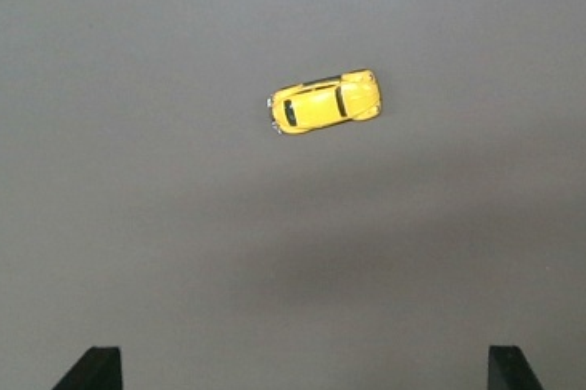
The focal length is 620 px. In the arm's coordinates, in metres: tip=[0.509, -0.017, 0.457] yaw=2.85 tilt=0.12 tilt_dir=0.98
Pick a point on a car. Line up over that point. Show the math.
Car: pixel (325, 99)
Spot straight below the gripper: (351, 93)
Error right in the picture ≈ -0.025 m
Error up in the picture ≈ -0.005 m
Picture right, in the arm's axes = (cos(yaw), sin(yaw)) = (cos(2.85), sin(2.85)) = (-0.958, 0.287)
Picture up, in the arm's axes = (-sin(yaw), cos(yaw)) = (-0.287, -0.958)
Move = error right × picture right + error up × picture up = -0.025 × (-0.958, 0.287) + (-0.005) × (-0.287, -0.958) = (0.025, -0.002) m
New position = tip + move = (0.509, -0.017) + (0.025, -0.002) = (0.534, -0.019) m
Length of the move = √(0.025² + (-0.002)²) = 0.025 m
Lined up before the move (within 0.02 m)? 0.025 ≥ 0.02, so no
